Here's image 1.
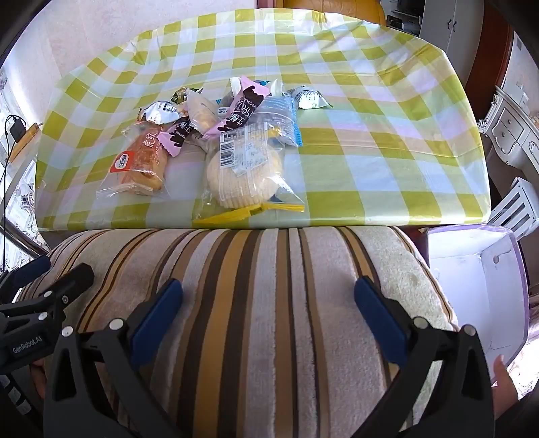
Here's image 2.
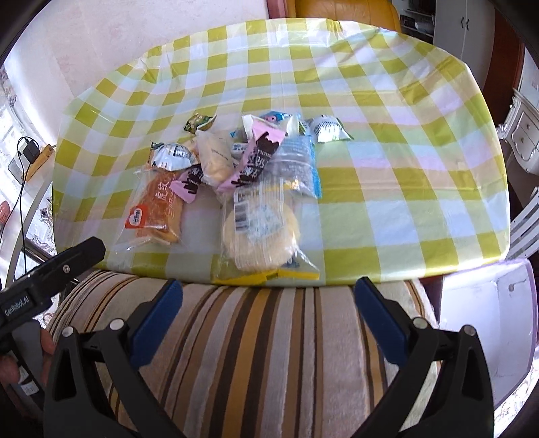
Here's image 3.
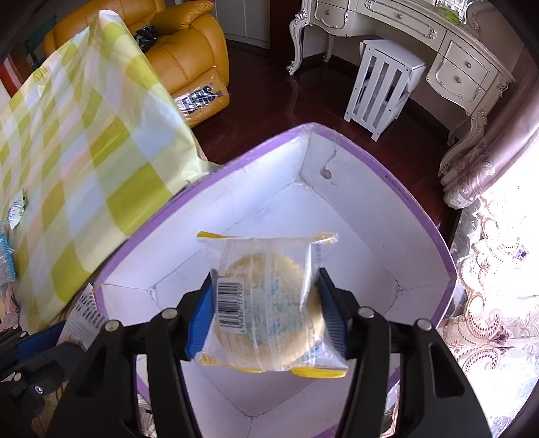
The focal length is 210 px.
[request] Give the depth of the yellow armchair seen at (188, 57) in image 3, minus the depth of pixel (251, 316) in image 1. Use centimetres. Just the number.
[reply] 53.8
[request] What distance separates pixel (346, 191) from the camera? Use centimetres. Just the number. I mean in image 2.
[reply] 23.1
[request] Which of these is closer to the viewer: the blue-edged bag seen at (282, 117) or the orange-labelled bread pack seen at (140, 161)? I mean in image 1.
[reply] orange-labelled bread pack
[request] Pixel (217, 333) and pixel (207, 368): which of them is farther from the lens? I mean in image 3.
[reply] pixel (207, 368)
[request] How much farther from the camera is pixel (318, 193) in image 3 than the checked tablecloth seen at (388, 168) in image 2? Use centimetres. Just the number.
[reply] 6.0
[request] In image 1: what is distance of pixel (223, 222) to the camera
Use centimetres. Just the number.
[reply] 18.6
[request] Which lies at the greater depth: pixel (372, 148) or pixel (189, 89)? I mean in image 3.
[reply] pixel (372, 148)
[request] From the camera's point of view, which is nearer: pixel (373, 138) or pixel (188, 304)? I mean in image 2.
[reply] pixel (188, 304)
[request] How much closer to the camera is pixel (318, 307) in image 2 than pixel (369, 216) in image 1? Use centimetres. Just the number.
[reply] 3.6
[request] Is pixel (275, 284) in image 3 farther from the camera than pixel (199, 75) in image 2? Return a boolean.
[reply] False
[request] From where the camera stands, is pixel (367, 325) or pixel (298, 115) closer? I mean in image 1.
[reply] pixel (367, 325)
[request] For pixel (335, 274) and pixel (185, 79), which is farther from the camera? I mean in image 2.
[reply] pixel (185, 79)
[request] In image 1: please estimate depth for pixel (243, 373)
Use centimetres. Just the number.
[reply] 7.4
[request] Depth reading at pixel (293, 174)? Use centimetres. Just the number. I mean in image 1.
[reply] 21.6
